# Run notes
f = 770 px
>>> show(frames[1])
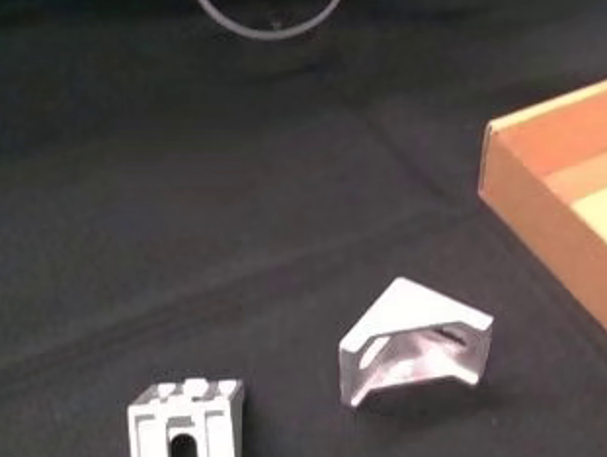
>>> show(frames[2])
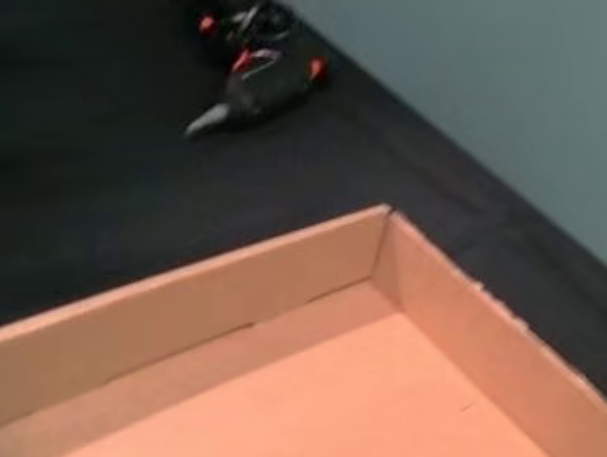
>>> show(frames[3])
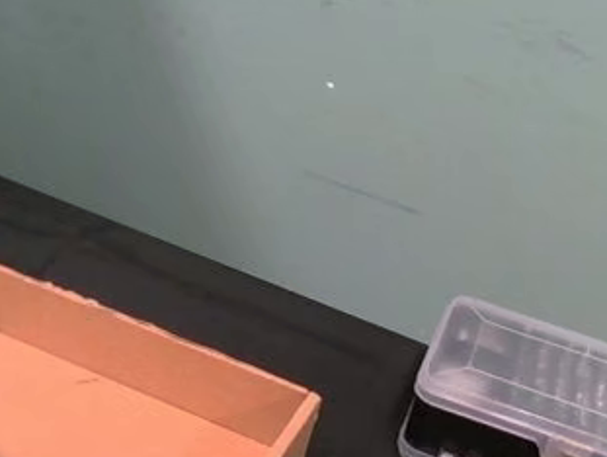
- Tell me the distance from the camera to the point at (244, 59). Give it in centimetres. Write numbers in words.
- Seventy-four centimetres.
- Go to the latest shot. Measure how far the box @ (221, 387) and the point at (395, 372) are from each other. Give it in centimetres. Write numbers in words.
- Eleven centimetres.
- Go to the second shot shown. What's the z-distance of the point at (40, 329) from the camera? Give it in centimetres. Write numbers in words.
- Twenty-five centimetres.
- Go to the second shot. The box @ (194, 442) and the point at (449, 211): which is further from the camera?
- The point at (449, 211).
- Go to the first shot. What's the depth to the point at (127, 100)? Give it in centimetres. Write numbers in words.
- Forty-two centimetres.
